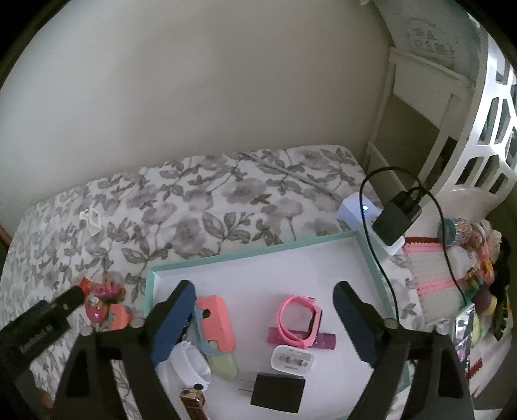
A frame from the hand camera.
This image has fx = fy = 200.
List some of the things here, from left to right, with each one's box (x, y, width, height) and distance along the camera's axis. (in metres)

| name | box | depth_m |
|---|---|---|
| red toy figure | [79, 272, 46, 31] | 0.219 |
| coral plastic object | [109, 303, 24, 27] | 0.199 |
| white tray | [145, 232, 248, 188] | 0.246 |
| white smartwatch | [169, 341, 42, 50] | 0.151 |
| coral plastic object | [195, 295, 40, 58] | 0.198 |
| green plastic piece | [207, 352, 30, 28] | 0.178 |
| black power adapter | [250, 373, 55, 41] | 0.147 |
| purple rectangular block | [267, 327, 69, 23] | 0.194 |
| white plastic clip | [270, 345, 45, 31] | 0.159 |
| pink wristband | [277, 295, 45, 54] | 0.186 |
| white power strip | [337, 192, 68, 70] | 0.283 |
| black power adapter | [372, 191, 49, 55] | 0.200 |

